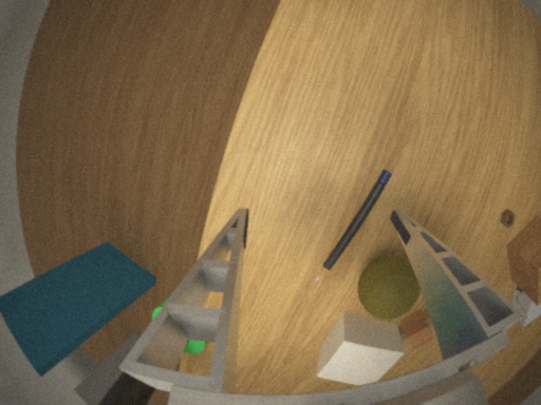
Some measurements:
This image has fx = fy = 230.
How far is the pen seen at (356,222) from me, looking through this camera? (Unit: mm) Reply in plain English. Answer: Along the camera's viewing axis, the pen seen at (356,222) is 183 mm out.
How far does the nut seen at (509,218) lie from the point of view of this shot? (Unit: mm) Reply in plain English. Answer: In this image, the depth of the nut seen at (509,218) is roughly 142 mm.
Give me the depth of the box seen at (359,349). (Unit: mm) Reply in plain English. Answer: The distance between the lens and the box seen at (359,349) is 169 mm.
Please tell me the depth of point (268,237) as seen from the camera. (Unit: mm) Reply in plain English. Answer: The camera depth at point (268,237) is 215 mm.
Quick one: how much further out is the block seen at (416,329) than the ball seen at (388,287)? (Unit: mm) Reply in plain English. Answer: Compared with the ball seen at (388,287), the block seen at (416,329) is farther from the lens by 27 mm.
What distance is point (171,282) from the camera at? (Unit: mm) Reply in plain English. Answer: Looking through the camera, point (171,282) is about 1370 mm away.
Please tell me the depth of point (519,142) as seen from the camera. (Unit: mm) Reply in plain English. Answer: The distance between the lens and point (519,142) is 126 mm.
